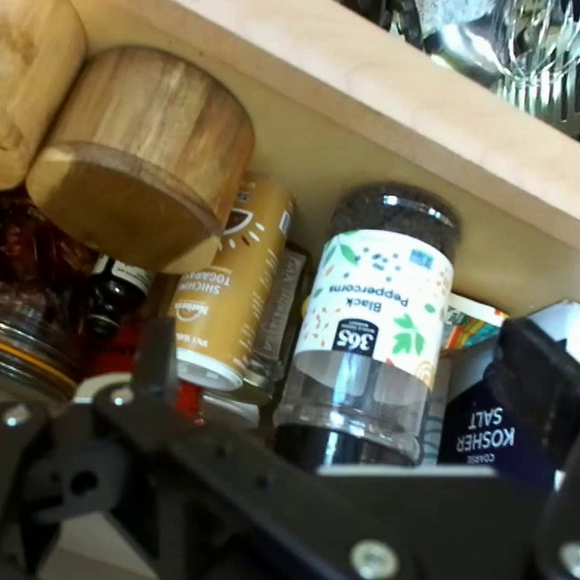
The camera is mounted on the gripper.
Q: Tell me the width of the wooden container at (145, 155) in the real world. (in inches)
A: 3.3 inches
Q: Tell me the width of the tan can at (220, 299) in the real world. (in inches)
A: 1.6 inches
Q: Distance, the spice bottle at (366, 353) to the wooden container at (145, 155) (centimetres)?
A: 12.6 centimetres
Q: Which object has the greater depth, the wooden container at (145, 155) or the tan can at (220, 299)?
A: the tan can
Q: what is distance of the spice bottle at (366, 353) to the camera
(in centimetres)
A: 25.7 centimetres
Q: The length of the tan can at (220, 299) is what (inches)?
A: 4.6 inches
